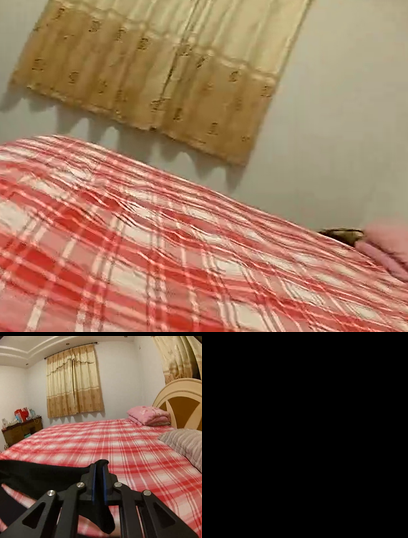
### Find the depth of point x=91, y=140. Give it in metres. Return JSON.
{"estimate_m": 2.23}

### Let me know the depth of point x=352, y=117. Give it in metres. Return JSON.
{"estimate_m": 2.42}

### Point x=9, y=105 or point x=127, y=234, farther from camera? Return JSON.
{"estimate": "point x=9, y=105"}

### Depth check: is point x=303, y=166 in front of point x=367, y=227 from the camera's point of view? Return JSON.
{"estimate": false}

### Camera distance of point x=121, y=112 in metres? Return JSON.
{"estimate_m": 2.17}

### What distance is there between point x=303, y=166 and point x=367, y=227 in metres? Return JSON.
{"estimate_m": 0.81}

